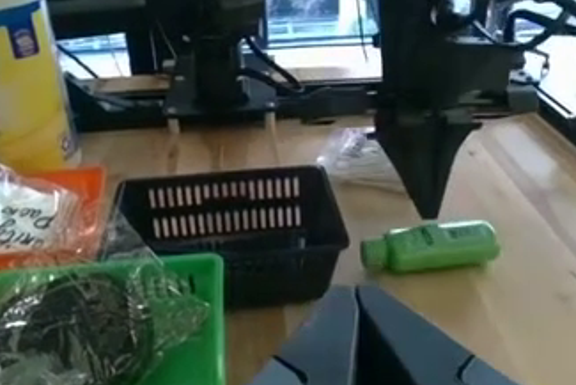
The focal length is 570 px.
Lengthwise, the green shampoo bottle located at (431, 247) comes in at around 0.095 m.
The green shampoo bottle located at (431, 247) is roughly 0.032 m across.
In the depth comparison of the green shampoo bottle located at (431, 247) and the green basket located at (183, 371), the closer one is the green basket.
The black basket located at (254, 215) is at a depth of 0.452 m.
